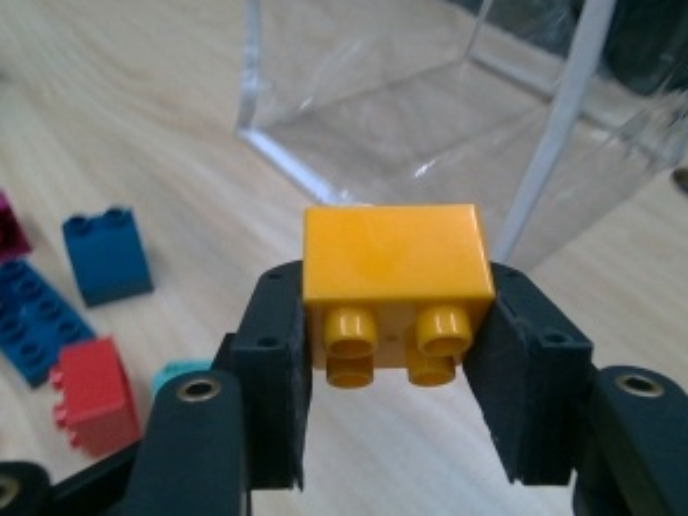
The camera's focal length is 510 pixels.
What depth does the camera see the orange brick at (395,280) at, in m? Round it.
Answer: Maybe 0.09 m.
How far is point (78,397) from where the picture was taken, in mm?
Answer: Close to 176 mm.
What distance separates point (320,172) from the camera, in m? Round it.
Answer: Roughly 0.33 m.
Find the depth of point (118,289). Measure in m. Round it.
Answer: 0.24 m or so.
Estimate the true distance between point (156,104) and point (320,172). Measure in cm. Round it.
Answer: Looks like 14 cm.
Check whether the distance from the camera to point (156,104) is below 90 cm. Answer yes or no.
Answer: yes
